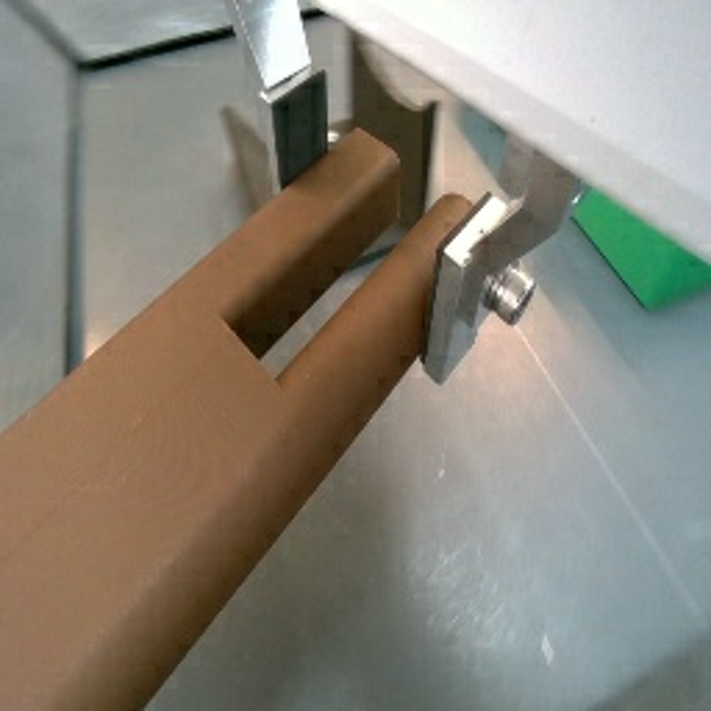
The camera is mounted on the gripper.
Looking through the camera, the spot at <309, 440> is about 11 cm away.
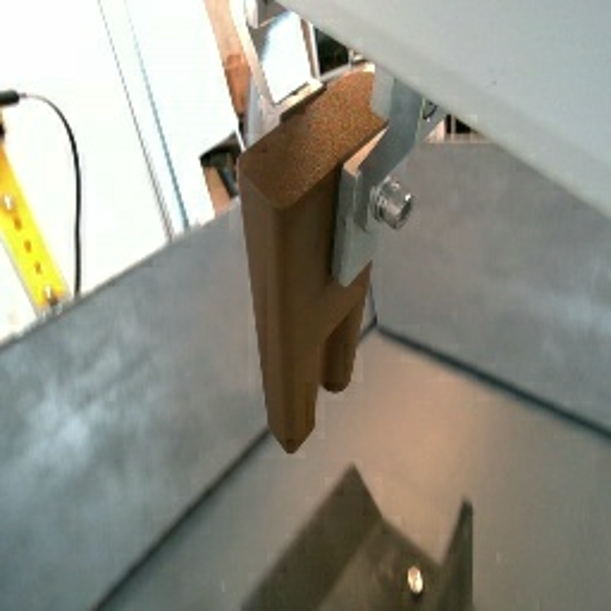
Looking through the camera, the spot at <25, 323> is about 42 cm away.
